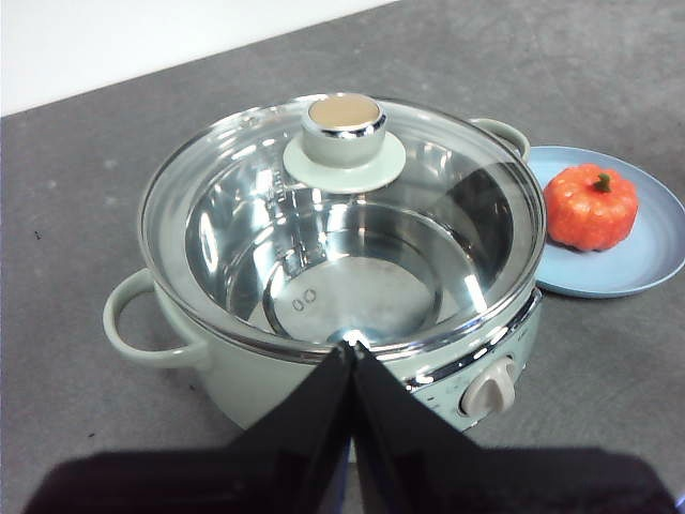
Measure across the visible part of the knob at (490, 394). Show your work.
Real size ~ 3.7 cm
Edge pixels: (469, 416), (515, 370)
Size in pixels = sqrt((515 - 469)**2 + (416 - 370)**2) = 65 px
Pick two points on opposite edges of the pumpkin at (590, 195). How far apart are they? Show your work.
Real size ~ 8.0 cm
Edge pixels: (587, 164), (597, 249)
Size in pixels = sqrt((597 - 587)**2 + (249 - 164)**2) = 86 px
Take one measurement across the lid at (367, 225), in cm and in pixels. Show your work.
Real size ~ 23.3 cm
Edge pixels: (140, 231), (543, 222)
Size in pixels = sqrt((543 - 140)**2 + (231 - 222)**2) = 403 px
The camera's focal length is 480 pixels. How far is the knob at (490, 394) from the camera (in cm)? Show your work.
Depth = focal length * real size / size in pixels = 480 * 3.7 / 65 = 27.3 cm
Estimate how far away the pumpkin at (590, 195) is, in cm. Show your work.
Depth = focal length * real size / size in pixels = 480 * 8.0 / 86 = 44.7 cm
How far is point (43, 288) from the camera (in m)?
0.45
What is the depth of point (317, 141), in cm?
25.2
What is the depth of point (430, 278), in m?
0.35
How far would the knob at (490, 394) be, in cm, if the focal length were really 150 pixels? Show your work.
Depth = focal length * real size / size in pixels = 150 * 3.7 / 65 = 8.5 cm
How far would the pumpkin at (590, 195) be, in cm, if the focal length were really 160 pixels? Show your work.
Depth = focal length * real size / size in pixels = 160 * 8.0 / 86 = 14.9 cm
